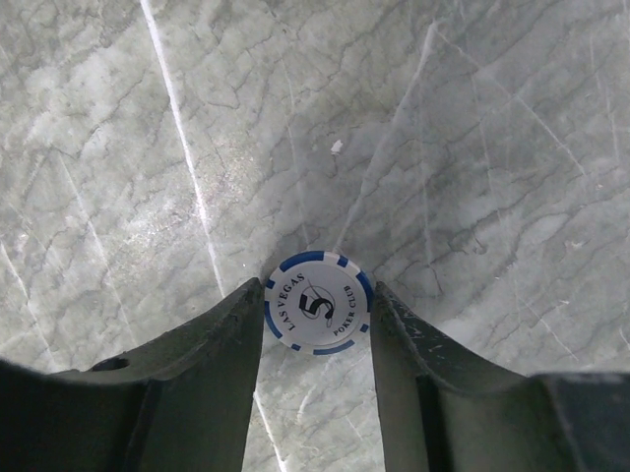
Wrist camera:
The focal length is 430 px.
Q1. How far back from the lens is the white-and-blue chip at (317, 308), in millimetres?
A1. Around 150mm.

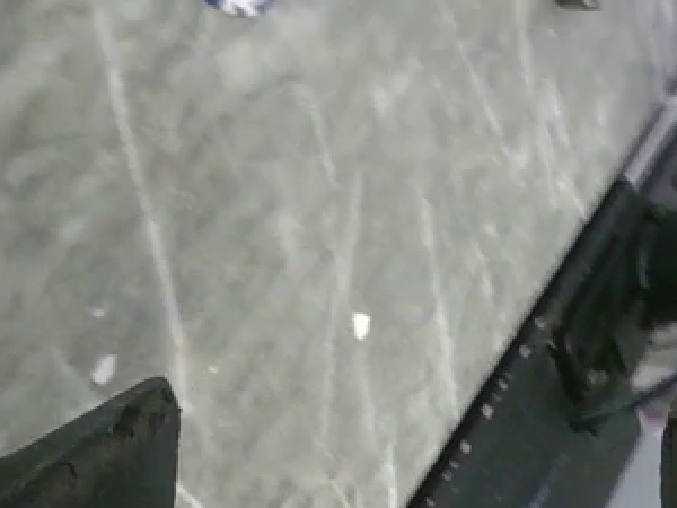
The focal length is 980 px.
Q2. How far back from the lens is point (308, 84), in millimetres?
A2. Around 329mm.

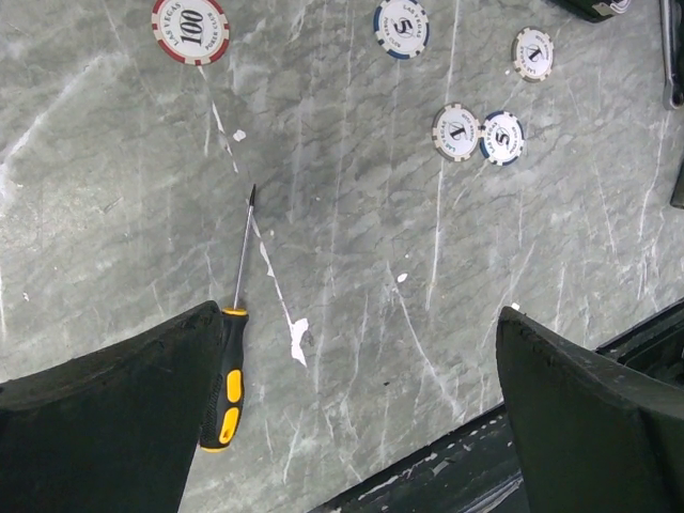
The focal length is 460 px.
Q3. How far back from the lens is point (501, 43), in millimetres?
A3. Around 330mm.

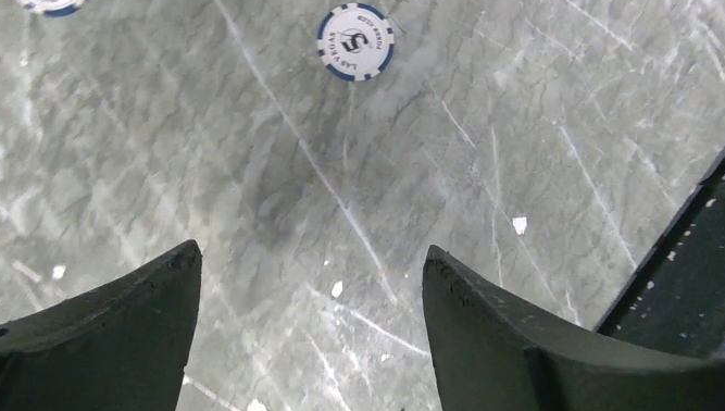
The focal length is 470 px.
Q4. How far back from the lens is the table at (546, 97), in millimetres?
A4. Around 263mm.

